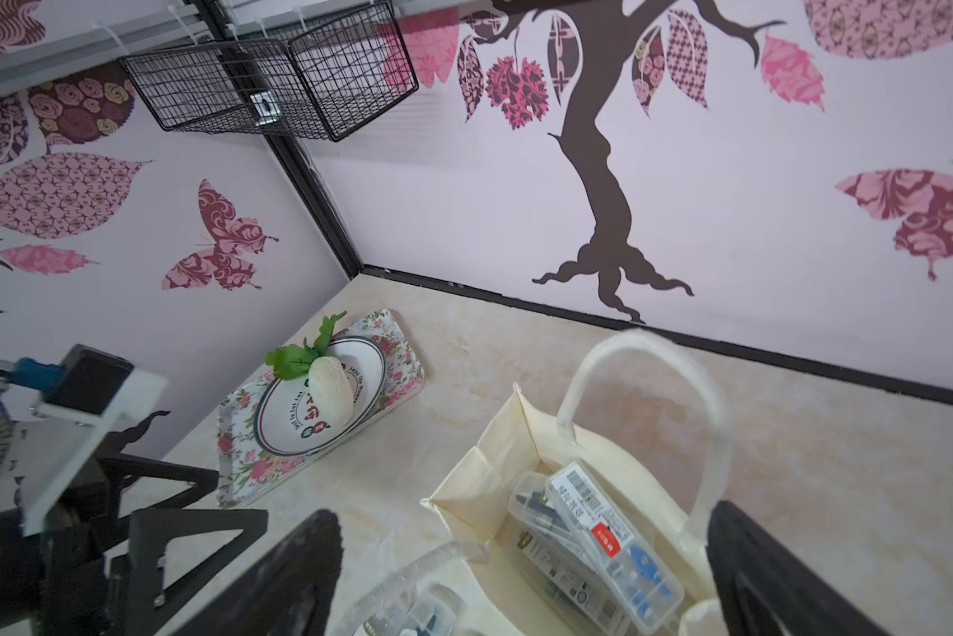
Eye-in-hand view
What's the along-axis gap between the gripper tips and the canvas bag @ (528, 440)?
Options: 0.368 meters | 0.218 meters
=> 0.218 meters
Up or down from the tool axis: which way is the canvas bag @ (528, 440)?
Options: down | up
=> down
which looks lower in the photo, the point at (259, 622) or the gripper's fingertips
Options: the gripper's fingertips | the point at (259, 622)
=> the point at (259, 622)
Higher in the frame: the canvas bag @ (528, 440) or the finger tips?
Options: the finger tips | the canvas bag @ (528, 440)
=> the canvas bag @ (528, 440)
